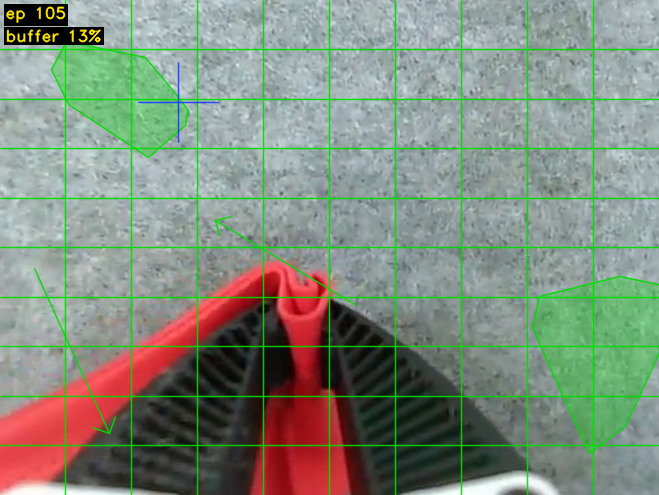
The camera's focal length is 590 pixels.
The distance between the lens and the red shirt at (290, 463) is 144 mm.
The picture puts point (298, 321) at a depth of 127 mm.
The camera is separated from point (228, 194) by 166 mm.
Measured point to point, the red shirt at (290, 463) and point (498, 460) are 70 mm apart.
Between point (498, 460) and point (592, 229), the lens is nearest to point (498, 460).
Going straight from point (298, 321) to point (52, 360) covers 72 mm.
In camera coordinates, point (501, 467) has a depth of 85 mm.
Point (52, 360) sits 155 mm from the camera.
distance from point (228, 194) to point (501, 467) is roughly 107 mm
